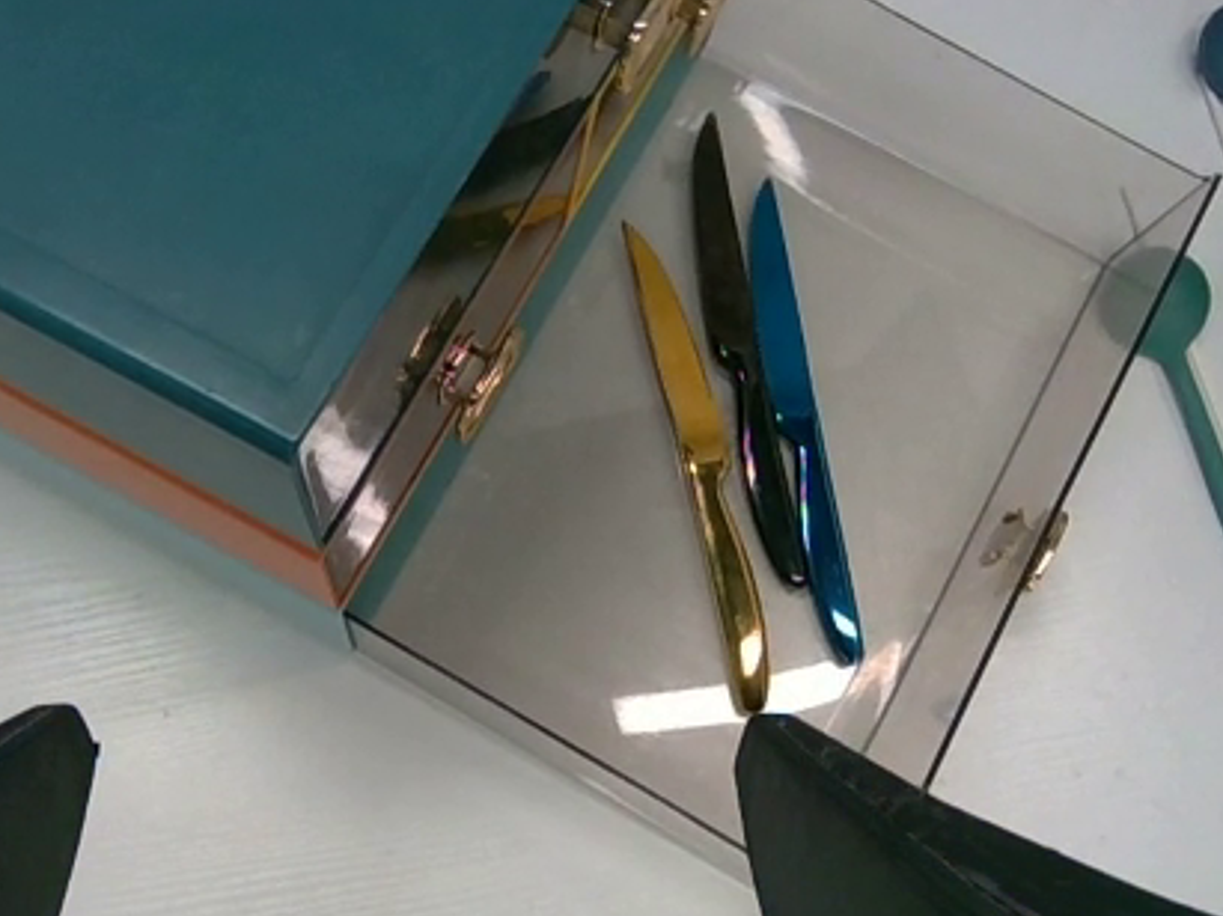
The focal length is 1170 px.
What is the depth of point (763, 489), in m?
0.477
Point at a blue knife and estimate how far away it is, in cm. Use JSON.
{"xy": [775, 292], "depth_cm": 49.5}
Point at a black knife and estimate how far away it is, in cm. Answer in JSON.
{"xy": [715, 218], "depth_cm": 50.3}
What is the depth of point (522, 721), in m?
0.455
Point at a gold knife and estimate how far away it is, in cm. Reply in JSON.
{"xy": [700, 435], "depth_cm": 47.9}
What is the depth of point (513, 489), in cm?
48.0
